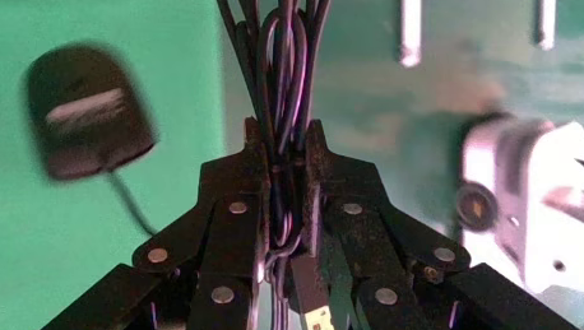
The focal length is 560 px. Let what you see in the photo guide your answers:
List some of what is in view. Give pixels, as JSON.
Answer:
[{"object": "USB plug", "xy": [314, 306]}, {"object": "bundled thin cable", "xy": [277, 7]}, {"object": "mouse", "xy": [84, 111]}]

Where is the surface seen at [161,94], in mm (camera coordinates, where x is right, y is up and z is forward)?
(-109, 58, 453)

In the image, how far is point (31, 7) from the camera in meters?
0.371

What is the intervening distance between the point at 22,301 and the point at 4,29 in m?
0.202

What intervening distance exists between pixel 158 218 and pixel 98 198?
0.196 feet

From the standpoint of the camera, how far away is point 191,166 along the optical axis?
0.490m

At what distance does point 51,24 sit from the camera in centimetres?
38.2

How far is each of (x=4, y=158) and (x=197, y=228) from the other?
0.326 metres

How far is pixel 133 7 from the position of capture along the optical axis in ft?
1.386

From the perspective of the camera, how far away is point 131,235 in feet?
1.514

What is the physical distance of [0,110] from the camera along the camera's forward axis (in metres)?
0.371

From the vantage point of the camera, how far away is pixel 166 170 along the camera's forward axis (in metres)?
0.473

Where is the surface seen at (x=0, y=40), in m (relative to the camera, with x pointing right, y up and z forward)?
(-0.201, 0.086, 0.362)

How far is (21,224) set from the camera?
397mm
